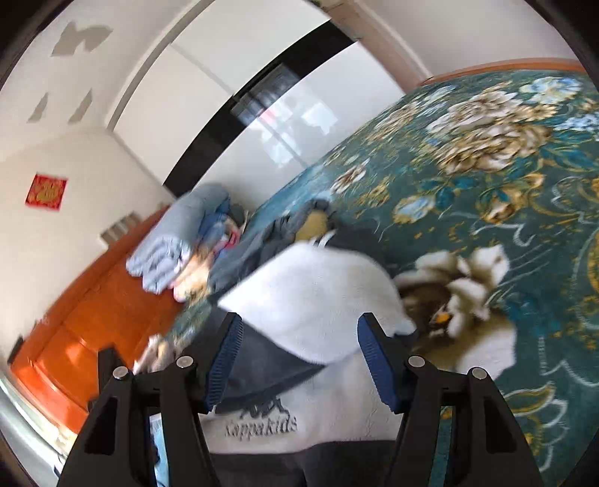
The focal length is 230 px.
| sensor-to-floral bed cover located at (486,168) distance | 0.228 m. |
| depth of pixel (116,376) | 0.058 m. |
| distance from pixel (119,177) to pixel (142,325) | 1.389 m. |
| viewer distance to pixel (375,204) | 0.418 m. |
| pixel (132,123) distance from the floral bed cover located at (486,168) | 2.557 m. |
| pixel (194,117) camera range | 1.541 m. |
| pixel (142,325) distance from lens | 0.974 m. |
